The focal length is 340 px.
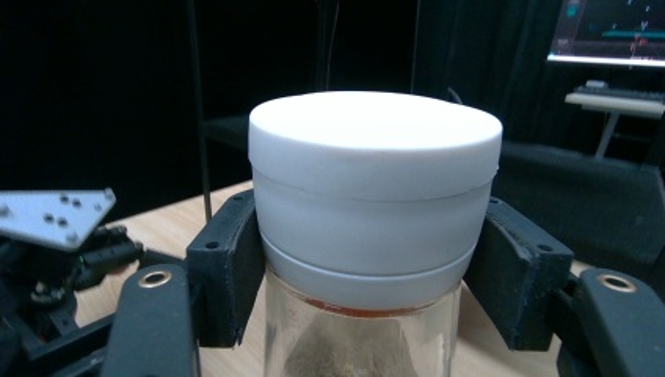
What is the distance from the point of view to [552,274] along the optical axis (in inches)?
2.71

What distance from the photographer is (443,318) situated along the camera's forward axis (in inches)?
3.13

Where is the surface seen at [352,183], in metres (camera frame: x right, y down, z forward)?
(0.004, -0.001, 0.060)

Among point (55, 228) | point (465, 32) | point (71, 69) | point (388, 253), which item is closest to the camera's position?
point (388, 253)

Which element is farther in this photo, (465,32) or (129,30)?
(465,32)

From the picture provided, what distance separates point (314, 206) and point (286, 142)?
0.043ft

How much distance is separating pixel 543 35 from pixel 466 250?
75.60 inches

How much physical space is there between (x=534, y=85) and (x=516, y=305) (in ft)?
6.300

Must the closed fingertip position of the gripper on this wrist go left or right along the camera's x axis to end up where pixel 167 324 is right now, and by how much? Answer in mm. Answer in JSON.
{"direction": "left", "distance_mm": 35}

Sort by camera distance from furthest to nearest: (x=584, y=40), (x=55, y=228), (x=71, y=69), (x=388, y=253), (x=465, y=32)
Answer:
(x=465, y=32) → (x=584, y=40) → (x=71, y=69) → (x=55, y=228) → (x=388, y=253)

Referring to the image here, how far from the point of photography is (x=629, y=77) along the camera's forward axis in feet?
4.381

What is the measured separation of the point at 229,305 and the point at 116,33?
3.460ft

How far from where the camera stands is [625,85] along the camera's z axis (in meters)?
1.352

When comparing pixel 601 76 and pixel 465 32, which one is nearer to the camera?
pixel 601 76

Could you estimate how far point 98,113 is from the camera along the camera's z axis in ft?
2.948

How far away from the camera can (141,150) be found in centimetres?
100.3

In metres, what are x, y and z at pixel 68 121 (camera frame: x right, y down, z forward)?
(-0.668, -0.168, 0.858)

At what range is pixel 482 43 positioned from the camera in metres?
1.837

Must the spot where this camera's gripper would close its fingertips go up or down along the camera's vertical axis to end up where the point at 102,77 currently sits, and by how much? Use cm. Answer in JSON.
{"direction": "up", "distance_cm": 29.4}

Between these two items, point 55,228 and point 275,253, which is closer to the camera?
point 275,253

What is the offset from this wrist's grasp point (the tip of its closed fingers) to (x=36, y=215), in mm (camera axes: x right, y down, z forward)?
(-159, 8, 60)

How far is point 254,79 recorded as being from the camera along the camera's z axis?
1193 mm

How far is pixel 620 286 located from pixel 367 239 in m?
0.048

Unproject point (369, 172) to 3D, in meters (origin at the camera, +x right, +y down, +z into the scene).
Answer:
(0.007, -0.003, 0.059)

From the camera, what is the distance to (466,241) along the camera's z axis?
0.074 metres

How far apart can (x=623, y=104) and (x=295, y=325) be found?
54.33 inches

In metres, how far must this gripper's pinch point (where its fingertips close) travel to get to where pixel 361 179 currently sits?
0.053
